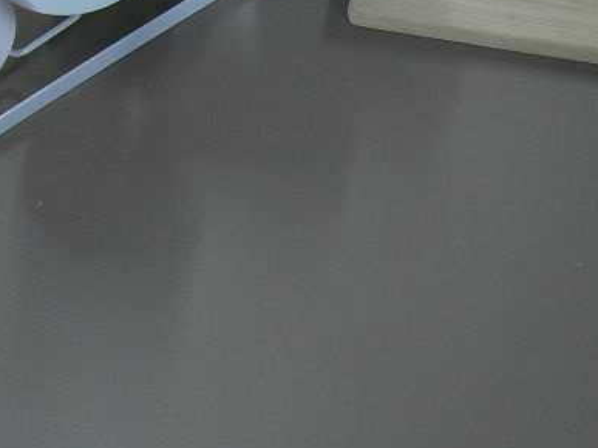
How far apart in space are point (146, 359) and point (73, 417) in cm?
4.7

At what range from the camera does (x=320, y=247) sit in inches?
14.36

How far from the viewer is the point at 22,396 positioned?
0.38 meters

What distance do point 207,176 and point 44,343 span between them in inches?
4.73

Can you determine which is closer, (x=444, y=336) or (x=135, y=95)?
(x=444, y=336)

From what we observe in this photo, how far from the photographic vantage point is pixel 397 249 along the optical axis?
1.178 ft

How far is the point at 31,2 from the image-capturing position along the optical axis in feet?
0.99

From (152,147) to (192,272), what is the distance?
70mm

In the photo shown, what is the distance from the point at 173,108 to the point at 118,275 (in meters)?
0.09

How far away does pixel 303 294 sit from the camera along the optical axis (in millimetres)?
363

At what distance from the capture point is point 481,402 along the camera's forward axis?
34.4cm

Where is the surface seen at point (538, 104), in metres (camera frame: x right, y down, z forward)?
(0.121, -0.061, 0.358)

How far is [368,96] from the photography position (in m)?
0.37

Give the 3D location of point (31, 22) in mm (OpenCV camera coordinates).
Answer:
(-144, -109, 398)

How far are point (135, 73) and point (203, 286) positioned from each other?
0.12 m

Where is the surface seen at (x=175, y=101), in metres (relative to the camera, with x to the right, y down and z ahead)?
(-0.065, -0.065, 0.385)

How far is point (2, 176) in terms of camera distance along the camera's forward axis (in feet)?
1.29

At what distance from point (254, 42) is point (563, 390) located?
0.775ft

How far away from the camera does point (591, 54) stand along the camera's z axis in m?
0.35

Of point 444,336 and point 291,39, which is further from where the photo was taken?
point 291,39

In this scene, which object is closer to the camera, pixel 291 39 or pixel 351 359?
pixel 351 359
